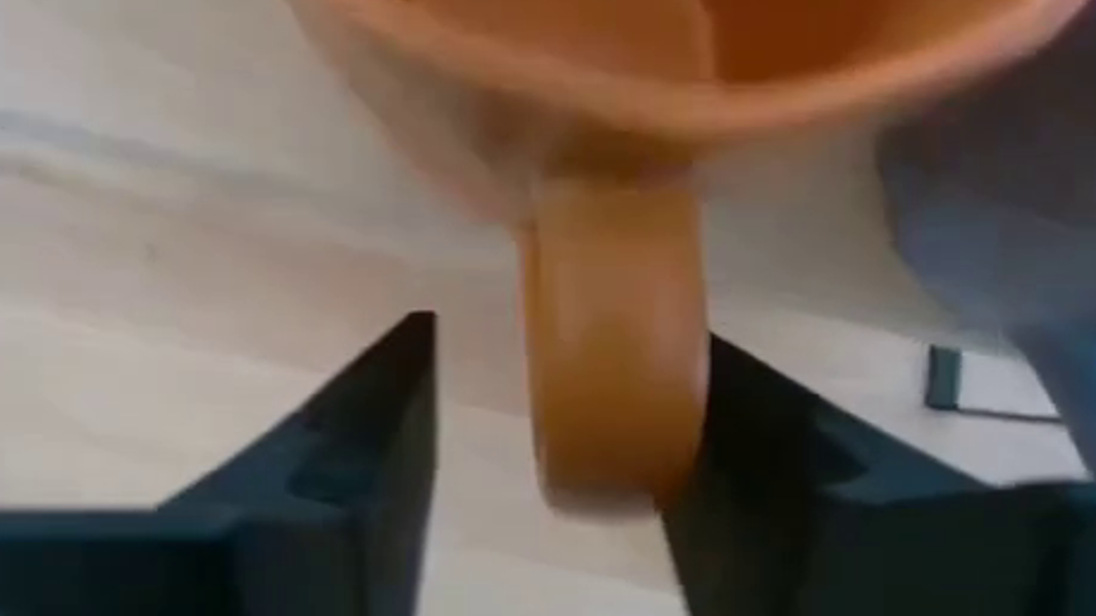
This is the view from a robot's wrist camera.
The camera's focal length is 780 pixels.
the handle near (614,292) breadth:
15 millimetres
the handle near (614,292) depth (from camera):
65 millimetres
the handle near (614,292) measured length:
29 millimetres
